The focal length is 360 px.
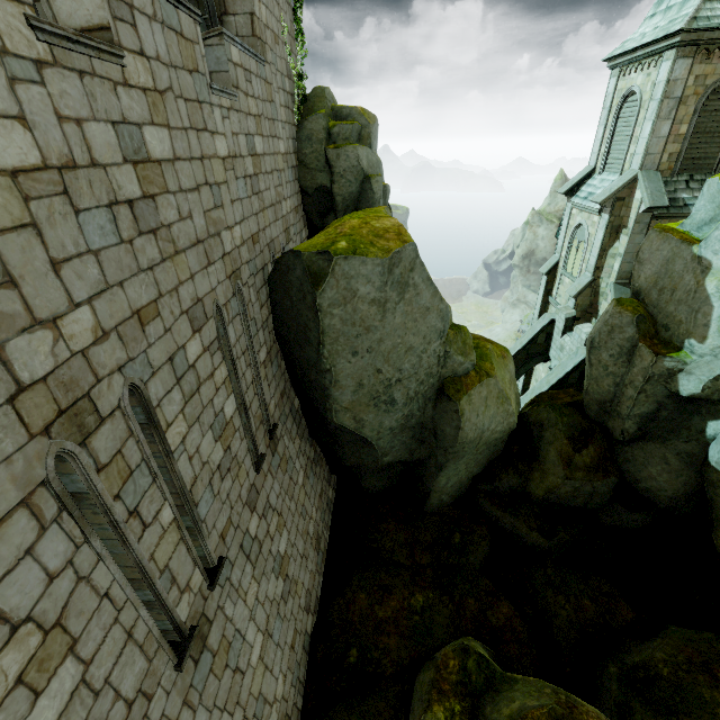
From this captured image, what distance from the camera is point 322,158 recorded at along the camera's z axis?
1079cm

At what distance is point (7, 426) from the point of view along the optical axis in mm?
2564

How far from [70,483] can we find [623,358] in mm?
10812

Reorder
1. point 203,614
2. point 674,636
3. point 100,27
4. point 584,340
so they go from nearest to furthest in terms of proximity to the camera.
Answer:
point 100,27
point 203,614
point 674,636
point 584,340

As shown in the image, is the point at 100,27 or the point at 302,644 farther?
the point at 302,644

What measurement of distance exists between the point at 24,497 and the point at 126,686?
2.57 metres

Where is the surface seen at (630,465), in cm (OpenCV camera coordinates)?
(736, 286, 980)

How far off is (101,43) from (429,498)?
11131 mm

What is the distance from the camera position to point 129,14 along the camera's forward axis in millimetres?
3799

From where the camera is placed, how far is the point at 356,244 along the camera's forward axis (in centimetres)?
646

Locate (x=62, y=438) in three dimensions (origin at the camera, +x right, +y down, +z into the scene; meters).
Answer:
(-2.47, 0.65, 2.99)

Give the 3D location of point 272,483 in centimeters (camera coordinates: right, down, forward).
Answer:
(-196, 276, 808)

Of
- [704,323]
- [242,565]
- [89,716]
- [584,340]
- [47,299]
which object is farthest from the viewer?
[584,340]

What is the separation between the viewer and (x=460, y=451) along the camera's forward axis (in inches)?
365

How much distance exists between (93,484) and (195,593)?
9.10ft

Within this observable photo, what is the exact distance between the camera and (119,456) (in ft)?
11.9

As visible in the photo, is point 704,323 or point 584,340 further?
point 584,340

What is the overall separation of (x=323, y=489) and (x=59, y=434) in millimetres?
9391

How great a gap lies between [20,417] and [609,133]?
2559 centimetres

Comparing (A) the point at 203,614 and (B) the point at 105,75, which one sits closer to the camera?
(B) the point at 105,75

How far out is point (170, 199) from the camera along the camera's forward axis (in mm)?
4508

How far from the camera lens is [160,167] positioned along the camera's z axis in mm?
4312

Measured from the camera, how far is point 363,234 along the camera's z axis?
673 cm
